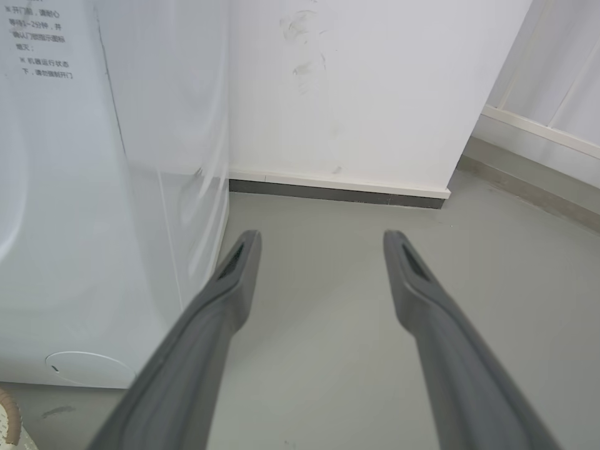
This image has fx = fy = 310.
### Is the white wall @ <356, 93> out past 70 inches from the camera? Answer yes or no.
no

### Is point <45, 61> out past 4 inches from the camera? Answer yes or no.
yes

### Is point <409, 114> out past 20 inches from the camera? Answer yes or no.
yes

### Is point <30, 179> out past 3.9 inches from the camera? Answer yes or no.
yes

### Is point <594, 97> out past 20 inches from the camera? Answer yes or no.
yes

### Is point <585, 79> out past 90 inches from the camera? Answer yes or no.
no

